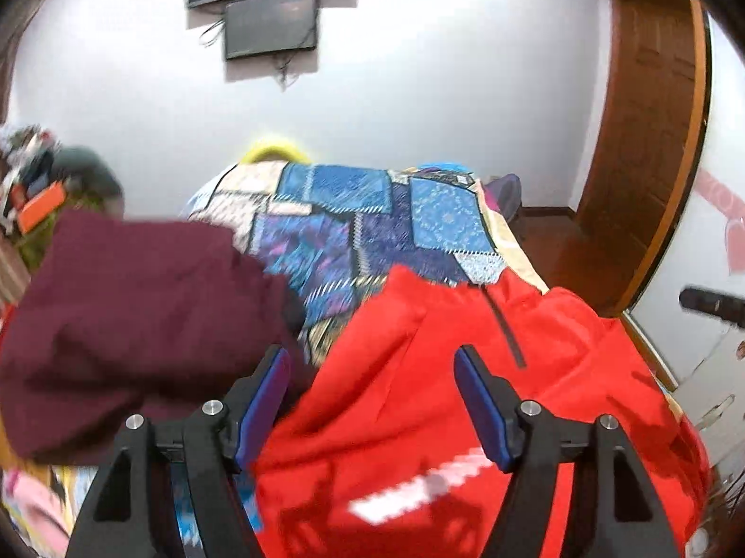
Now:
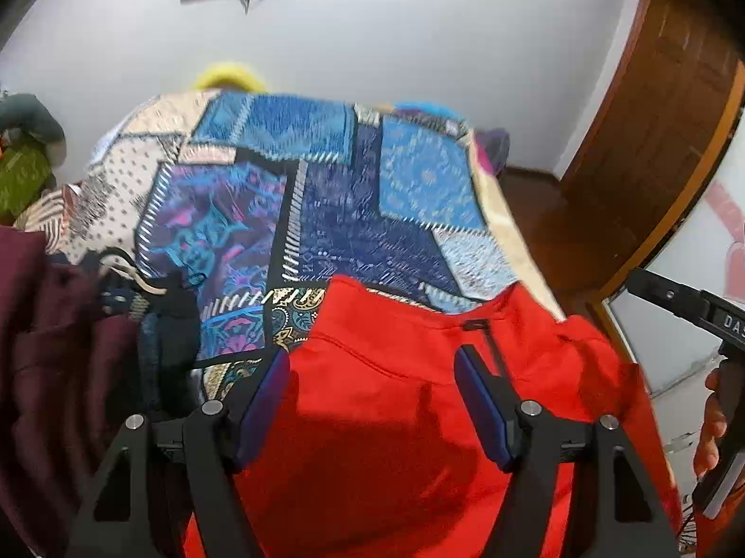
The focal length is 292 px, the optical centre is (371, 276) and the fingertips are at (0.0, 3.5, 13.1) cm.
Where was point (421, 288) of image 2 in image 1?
[446, 282]
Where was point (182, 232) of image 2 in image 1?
[282, 256]
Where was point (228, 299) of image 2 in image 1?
[327, 284]
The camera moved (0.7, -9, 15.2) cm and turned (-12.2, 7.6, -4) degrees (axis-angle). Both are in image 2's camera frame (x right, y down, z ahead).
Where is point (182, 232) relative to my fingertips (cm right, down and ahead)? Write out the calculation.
Match in image 1: (282, 256)
Lens distortion: too large to triangulate
Depth ~ 26.6 cm
Right of the camera ~ -20.6 cm
Down from the camera ~ -4.8 cm
Offset = (right, down, depth) - fingertips = (-20.6, -4.8, 26.6) - (0.0, 3.5, 13.1) = (-20.6, -8.3, 13.5) cm
If I closed now, would that point be between the fingertips? no
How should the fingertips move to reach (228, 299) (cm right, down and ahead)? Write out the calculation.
Match in image 1: (327, 284)
Lens distortion: small
Without the rotation = (327, 284) rotated by (12.2, -7.6, 4) degrees = (287, 216)
Shift in y = 216 - 299 = -83 px
Pixels from centre = 216 - 276 = -60 px
Depth = (focal length * move down - pixels from centre * move ahead) / shift = (292 * (-9) - (-60) * 15.2) / (-83) = (-2628 - (-912)) / (-83) = -1716 / (-83) = 20.7 cm
Right of the camera ~ -11.2 cm
Down from the camera ~ 1.8 cm
Offset = (right, down, depth) - fingertips = (-11.2, 1.8, 20.7) - (0.0, 3.5, 13.1) = (-11.2, -1.7, 7.6) cm
If I closed now, would that point be between the fingertips? no
